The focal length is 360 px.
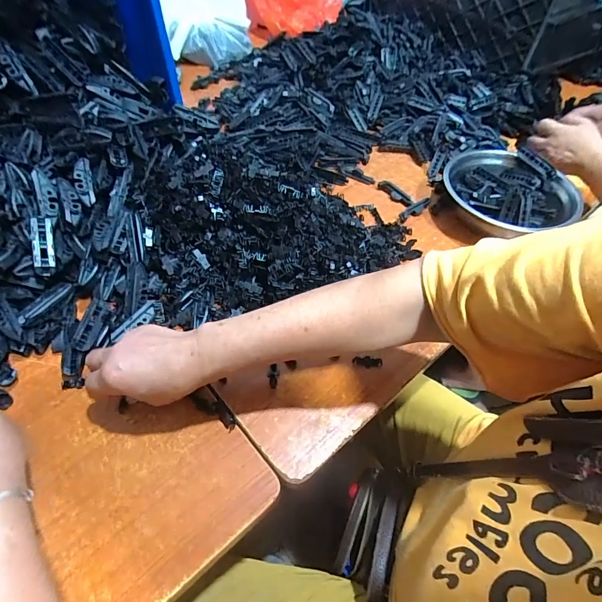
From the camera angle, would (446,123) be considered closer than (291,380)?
No

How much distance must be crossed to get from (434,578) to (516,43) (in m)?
1.102

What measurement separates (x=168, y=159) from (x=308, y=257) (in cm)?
24.2

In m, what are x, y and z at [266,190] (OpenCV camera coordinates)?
(-0.046, -0.145, 0.481)

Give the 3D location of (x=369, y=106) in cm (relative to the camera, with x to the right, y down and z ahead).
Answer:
(14.4, -41.1, 78.3)

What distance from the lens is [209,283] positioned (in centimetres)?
45.8

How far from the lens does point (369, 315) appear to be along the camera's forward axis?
0.316 m

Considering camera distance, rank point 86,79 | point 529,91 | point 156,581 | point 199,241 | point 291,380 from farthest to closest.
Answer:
point 529,91 → point 86,79 → point 199,241 → point 291,380 → point 156,581

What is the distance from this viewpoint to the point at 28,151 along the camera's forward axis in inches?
18.34

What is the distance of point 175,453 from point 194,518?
6.6cm

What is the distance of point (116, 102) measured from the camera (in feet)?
1.793

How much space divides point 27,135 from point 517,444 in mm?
640

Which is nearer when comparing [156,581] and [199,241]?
[156,581]

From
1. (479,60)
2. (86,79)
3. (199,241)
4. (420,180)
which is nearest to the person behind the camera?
(199,241)

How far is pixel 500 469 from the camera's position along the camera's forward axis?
28.7 cm

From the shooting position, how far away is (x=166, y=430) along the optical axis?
0.379 meters

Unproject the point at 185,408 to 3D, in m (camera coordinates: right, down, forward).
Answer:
(-0.129, 0.120, 0.394)

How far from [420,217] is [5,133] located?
23.70 inches

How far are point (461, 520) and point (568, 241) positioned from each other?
21.8 cm

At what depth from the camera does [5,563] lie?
8.91 inches

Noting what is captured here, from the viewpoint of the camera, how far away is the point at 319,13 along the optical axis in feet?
3.645

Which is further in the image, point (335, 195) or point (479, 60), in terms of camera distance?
point (479, 60)

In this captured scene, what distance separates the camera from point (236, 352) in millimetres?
326
